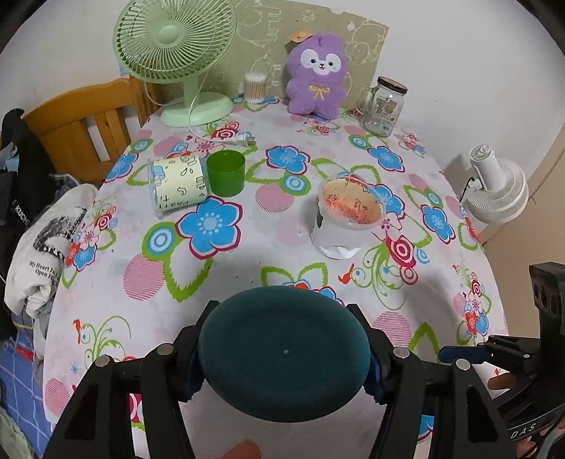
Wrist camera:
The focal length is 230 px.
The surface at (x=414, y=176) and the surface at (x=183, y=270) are 17.6 in apart.
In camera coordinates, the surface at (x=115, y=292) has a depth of 8.1 in.
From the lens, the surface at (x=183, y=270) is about 9.3 in away.
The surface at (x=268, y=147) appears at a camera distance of 15.2 in.
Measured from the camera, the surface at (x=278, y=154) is 14.9 in away.
